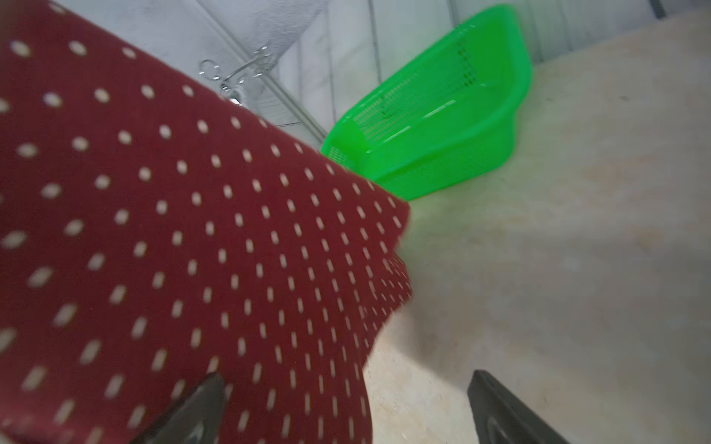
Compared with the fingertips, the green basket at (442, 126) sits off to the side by sixteen centimetres to the right.
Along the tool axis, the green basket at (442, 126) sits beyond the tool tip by forty centimetres.
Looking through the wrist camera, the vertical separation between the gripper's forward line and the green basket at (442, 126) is four centimetres up.
